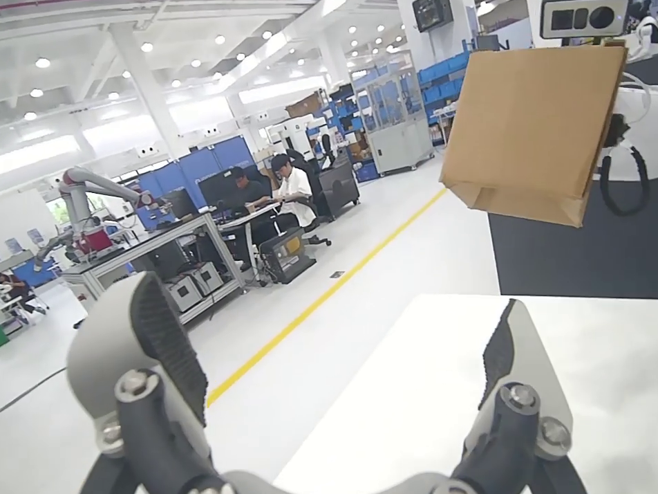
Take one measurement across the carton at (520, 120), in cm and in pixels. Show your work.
True size ≈ 7.7 cm
Edges: (457, 104), (604, 142)
Apparent size = √((604 − 457)² + (142 − 104)²) = 152 px
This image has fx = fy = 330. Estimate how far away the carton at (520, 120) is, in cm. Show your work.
Distance = focal length × true size ÷ apparent size = 330 × 7.7 ÷ 152 = 16.7 cm
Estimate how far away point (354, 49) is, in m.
6.62
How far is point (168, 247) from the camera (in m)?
3.31
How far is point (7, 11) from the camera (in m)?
3.75
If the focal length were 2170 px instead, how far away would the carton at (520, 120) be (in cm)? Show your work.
Distance = focal length × true size ÷ apparent size = 2170 × 7.7 ÷ 152 = 109.9 cm
